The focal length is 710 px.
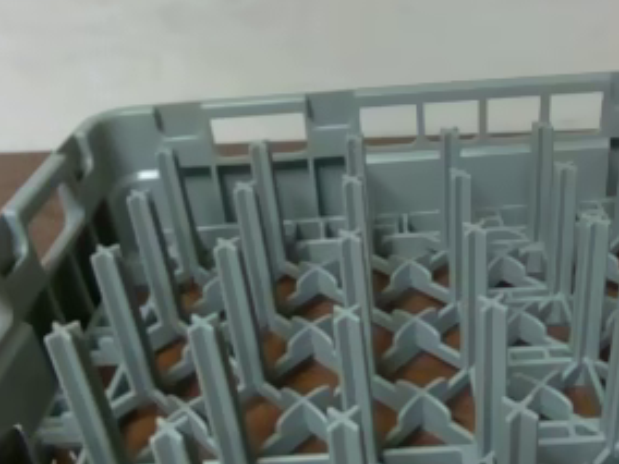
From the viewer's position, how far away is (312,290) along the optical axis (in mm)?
405

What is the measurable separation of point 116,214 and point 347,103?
0.520 ft

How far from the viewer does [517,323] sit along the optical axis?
347mm

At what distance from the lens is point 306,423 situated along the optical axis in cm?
31.3

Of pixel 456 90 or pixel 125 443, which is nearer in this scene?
pixel 125 443

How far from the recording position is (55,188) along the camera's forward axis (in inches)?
15.03

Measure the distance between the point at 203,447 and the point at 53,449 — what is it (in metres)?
0.072

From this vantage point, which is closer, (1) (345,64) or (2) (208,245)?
(2) (208,245)

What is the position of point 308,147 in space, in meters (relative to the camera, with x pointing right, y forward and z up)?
(0.001, 0.447, 0.053)

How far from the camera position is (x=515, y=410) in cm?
20.1

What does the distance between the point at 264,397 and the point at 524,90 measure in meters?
0.234

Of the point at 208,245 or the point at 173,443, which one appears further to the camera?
the point at 208,245

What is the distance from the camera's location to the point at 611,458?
27.2 centimetres

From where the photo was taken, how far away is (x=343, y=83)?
59.5cm

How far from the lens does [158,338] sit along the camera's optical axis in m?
0.388

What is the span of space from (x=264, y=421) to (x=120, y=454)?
6.3cm

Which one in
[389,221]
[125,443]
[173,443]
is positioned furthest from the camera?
[389,221]

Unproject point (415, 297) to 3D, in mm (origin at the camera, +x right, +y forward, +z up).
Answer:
(60, 395, -37)

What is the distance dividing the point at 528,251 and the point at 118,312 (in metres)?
0.226

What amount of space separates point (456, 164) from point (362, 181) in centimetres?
5.3

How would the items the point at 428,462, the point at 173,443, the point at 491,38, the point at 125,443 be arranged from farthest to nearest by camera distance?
the point at 491,38, the point at 125,443, the point at 428,462, the point at 173,443

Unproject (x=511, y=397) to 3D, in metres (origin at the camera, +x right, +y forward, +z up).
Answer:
(0.091, 0.312, -0.075)

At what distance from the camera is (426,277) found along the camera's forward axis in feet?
1.292
